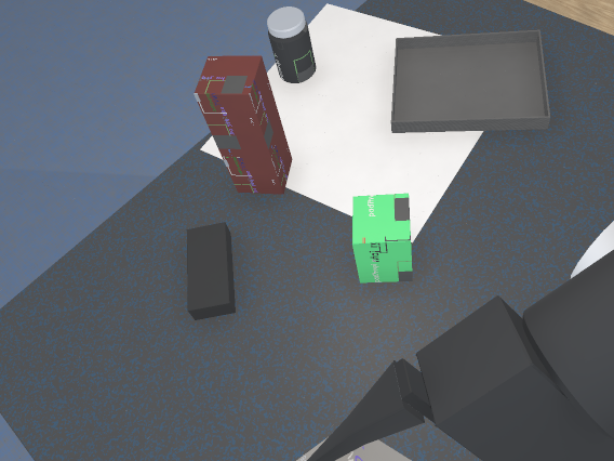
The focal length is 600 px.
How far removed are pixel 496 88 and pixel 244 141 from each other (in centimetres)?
40.4

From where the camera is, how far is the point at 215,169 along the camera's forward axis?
92.7 cm

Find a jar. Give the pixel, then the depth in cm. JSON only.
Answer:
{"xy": [291, 44], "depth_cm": 92.7}

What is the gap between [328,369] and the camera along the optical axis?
28.28 inches

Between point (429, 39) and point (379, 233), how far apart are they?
432 millimetres

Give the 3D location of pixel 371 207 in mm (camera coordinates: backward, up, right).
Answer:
(-718, 28, 77)

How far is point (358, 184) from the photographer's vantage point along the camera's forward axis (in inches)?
33.99

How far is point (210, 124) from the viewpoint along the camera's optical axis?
2.537 feet

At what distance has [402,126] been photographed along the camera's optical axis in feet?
2.919

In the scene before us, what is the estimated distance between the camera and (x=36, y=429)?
0.742m

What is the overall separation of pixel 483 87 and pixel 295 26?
0.301 metres

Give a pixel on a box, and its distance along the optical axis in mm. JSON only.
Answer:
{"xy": [244, 122], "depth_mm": 757}

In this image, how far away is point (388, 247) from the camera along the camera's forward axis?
0.697 meters

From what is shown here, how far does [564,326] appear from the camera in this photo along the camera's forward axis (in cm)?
24.3

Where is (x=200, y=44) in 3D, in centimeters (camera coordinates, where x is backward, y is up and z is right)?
(-252.8, 77.2, -44.3)
